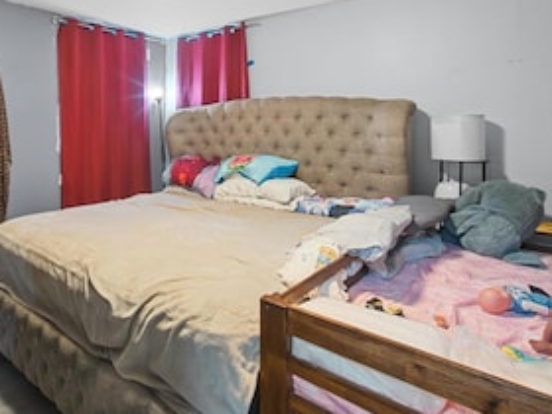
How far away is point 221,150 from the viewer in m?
3.71

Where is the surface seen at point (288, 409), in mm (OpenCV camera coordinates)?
(-8, 543, 1307)

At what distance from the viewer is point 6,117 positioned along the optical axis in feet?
8.90

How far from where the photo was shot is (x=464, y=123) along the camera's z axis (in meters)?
2.75

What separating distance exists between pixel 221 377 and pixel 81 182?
9.21ft

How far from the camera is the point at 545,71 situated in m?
2.91

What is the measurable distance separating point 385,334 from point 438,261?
112 cm

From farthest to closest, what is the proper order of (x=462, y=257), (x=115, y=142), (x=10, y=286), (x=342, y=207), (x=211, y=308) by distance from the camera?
(x=115, y=142)
(x=342, y=207)
(x=462, y=257)
(x=10, y=286)
(x=211, y=308)

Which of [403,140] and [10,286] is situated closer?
[10,286]

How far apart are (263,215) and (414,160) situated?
4.33ft

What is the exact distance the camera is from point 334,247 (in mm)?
1742

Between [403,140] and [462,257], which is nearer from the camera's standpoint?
[462,257]

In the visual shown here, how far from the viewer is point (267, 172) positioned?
3.21 meters

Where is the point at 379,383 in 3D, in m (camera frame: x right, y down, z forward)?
(0.21, 0.42, 1.23)

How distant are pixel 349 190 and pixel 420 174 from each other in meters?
0.54

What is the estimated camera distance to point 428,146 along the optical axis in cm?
333

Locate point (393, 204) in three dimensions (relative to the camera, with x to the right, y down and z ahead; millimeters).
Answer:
(629, -69, 2759)

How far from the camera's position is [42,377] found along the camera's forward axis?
5.95ft

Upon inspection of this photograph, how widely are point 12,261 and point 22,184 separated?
1395mm

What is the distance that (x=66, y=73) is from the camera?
3100 mm

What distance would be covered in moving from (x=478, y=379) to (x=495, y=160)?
2.39 m

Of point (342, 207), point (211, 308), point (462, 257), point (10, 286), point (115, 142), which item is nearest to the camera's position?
point (211, 308)

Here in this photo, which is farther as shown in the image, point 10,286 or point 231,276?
point 10,286
